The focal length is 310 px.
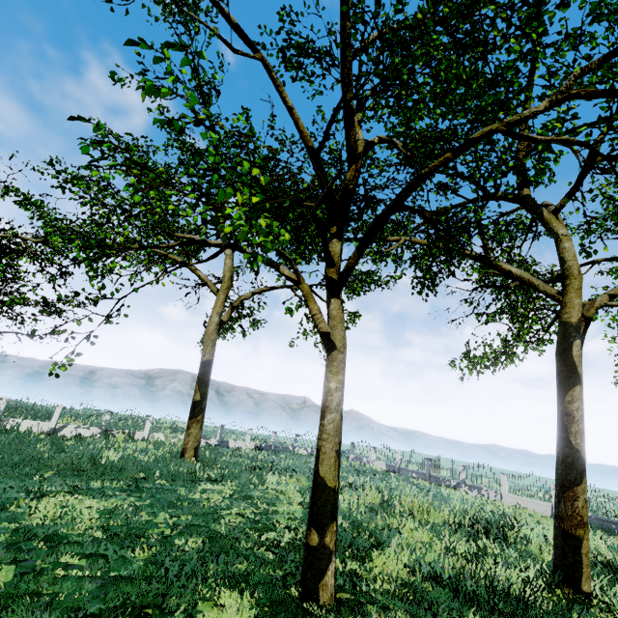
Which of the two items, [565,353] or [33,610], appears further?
[565,353]

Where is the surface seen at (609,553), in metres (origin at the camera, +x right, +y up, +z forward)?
(13.32, -10.84, 13.68)

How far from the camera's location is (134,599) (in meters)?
5.98

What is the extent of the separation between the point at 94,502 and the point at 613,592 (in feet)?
56.5

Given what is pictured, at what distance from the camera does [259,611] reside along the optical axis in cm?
616

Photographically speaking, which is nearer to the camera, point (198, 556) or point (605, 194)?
point (198, 556)

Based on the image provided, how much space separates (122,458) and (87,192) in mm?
12989

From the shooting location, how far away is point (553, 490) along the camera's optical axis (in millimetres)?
20828

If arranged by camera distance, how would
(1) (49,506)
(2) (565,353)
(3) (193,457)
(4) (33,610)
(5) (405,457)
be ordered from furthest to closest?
(5) (405,457), (3) (193,457), (2) (565,353), (1) (49,506), (4) (33,610)

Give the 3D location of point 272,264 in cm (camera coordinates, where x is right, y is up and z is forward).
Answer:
(-128, 159, 1091)

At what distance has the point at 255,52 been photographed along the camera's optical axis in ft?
32.9

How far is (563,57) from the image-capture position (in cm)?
816

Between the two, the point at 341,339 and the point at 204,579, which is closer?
the point at 204,579

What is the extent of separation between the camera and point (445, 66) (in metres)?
11.9

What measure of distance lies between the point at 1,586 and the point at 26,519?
4016 millimetres

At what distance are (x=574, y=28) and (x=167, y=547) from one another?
19.9m

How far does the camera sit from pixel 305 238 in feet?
47.4

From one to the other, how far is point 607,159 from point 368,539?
13198 millimetres

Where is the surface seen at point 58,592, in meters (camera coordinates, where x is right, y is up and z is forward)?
(-4.81, -5.44, 5.93)

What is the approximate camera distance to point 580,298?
1164cm

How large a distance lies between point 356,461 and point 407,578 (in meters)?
28.4

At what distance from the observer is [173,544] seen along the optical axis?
8.66 m

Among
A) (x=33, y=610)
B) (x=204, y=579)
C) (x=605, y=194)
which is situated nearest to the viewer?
(x=33, y=610)
